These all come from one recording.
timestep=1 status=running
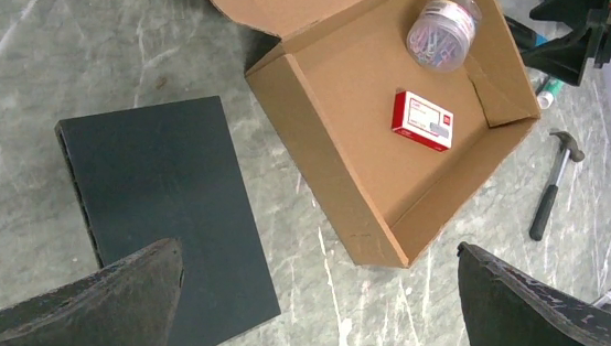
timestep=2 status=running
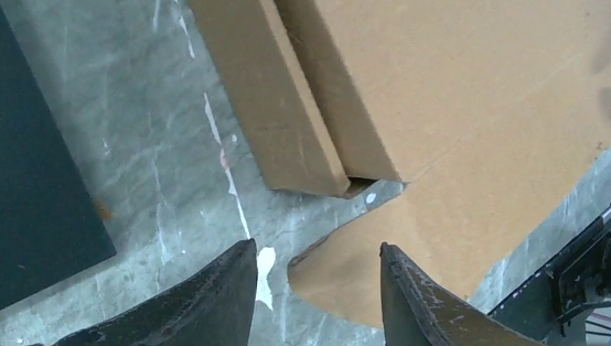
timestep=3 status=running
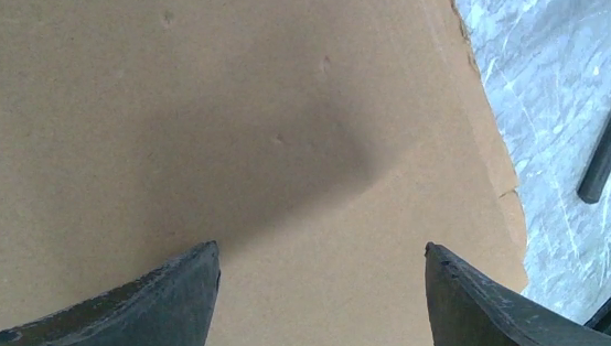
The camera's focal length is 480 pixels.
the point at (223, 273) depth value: 0.155m.
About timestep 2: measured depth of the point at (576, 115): 0.246m.
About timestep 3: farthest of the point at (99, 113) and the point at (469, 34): The point at (469, 34).
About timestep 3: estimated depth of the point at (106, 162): 0.135m.
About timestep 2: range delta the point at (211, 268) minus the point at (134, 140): -0.093m.
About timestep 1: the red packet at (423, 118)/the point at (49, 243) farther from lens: The red packet at (423, 118).
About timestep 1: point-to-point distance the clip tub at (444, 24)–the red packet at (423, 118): 0.087m.
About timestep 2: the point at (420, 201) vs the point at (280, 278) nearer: The point at (420, 201).
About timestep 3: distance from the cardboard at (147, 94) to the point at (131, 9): 0.022m.
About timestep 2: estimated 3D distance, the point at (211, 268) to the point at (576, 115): 0.218m.
